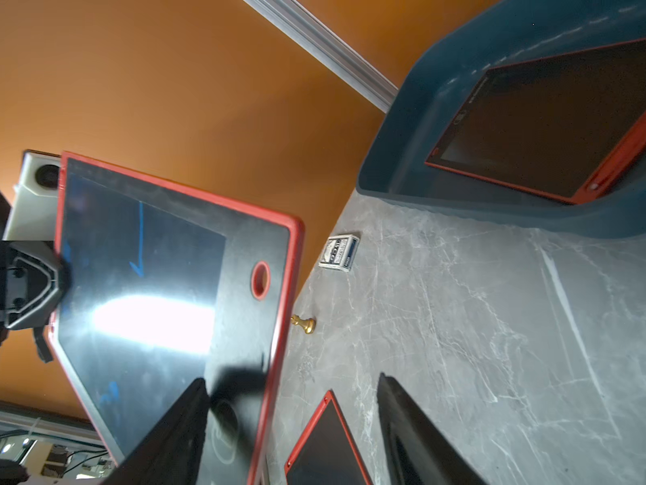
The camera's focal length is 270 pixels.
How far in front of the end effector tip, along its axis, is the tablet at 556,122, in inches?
Around 9 in to go.
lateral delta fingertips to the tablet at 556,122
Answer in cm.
It comes to 26 cm right.
